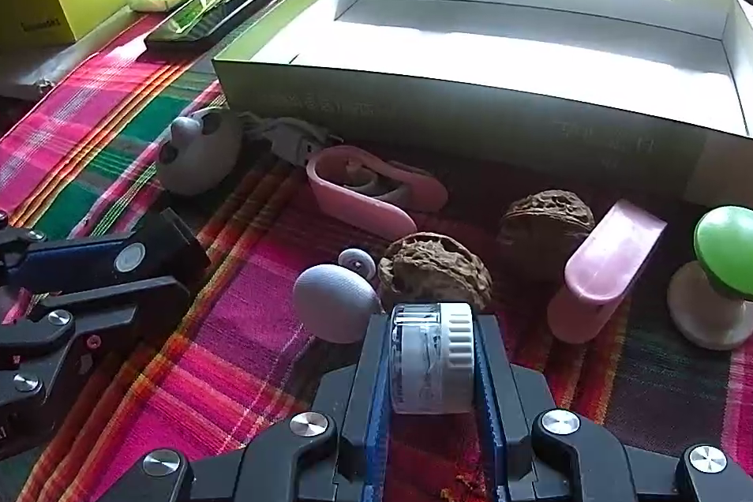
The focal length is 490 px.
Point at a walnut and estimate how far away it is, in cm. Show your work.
Pixel: (434, 267)
Opposite edges: (377, 267), (489, 274)
Size in the image = sqrt((489 - 377)^2 + (274 - 267)^2) = 112 px
Physical size ≈ 3.1 cm
Distance = focal length * physical size / size in the image = 490 * 3.1 / 112 = 13.6 cm
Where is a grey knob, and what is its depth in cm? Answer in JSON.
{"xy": [335, 301], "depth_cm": 13.1}
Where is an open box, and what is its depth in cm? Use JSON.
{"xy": [470, 120], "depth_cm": 17.3}
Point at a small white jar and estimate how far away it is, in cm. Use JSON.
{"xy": [434, 376], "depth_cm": 10.3}
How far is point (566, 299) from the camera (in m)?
0.134
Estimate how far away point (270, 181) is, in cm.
19.5
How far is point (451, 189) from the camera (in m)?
0.178
